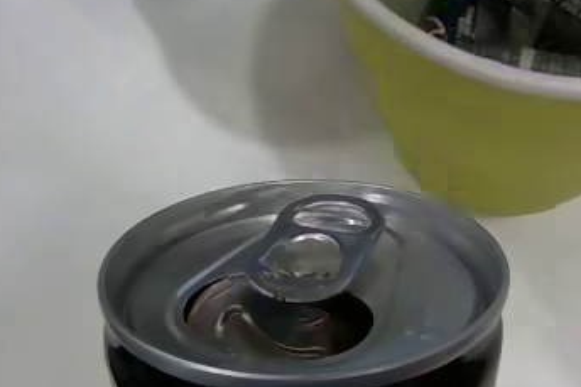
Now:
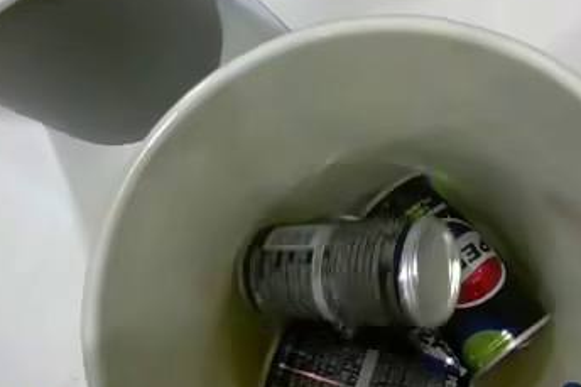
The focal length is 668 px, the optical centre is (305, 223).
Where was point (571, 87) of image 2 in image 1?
out of view
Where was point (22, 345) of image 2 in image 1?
[126, 187]
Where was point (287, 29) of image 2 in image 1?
out of view
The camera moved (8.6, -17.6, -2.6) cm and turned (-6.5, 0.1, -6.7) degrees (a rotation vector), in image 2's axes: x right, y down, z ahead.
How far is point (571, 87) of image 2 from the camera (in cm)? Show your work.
Same point in image 1: out of view, so can't triangulate
Depth by eye ≈ 22.2 cm
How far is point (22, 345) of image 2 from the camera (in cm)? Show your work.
Same point in image 1: (126, 187)
Lens distortion: small
With the camera's turn undone = (126, 187) rotated by (6.5, -0.1, 6.7) degrees = (132, 89)
Disparity in y = 89 - 345 = -256 px
Pixels from centre = 89 - 223 = -134 px
Depth = (focal length · move down - pixels from centre · move ahead) / disparity = (668 · (-17.6) - (-134) · (-2.6)) / (-256) = (-11756.8 - 348.4) / (-256) = -12105.2 / (-256) = 47.3 cm
